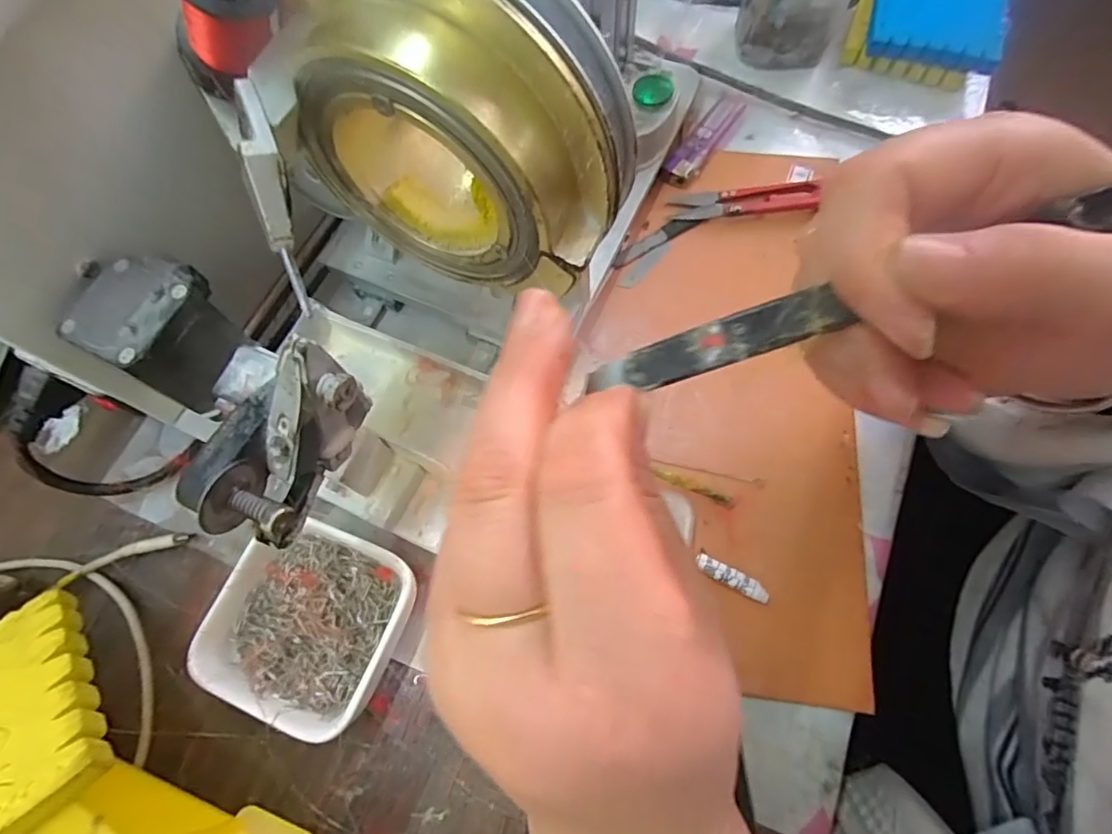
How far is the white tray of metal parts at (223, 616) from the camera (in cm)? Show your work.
Edge pixels: (352, 534), (255, 717)
Real span ≈ 9.8 cm
Span in pixels = √((352 - 255)² + (717 - 534)²) = 207 px
Focal length ≈ 560 px
Depth = focal length × real span / span in pixels = 560 × 9.8 / 207 = 26.5 cm
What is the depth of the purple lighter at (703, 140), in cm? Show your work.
Edge pixels: (736, 97), (669, 181)
Real span ≈ 7.0 cm
Span in pixels = √((736 - 669)² + (181 - 97)²) = 107 px
Depth = focal length × real span / span in pixels = 560 × 7.0 / 107 = 36.6 cm
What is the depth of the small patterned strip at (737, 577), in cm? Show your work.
Edge pixels: (696, 558), (769, 598)
Real span ≈ 4.0 cm
Span in pixels = √((769 - 696)² + (598 - 558)²) = 83 px
Depth = focal length × real span / span in pixels = 560 × 4.0 / 83 = 27.0 cm
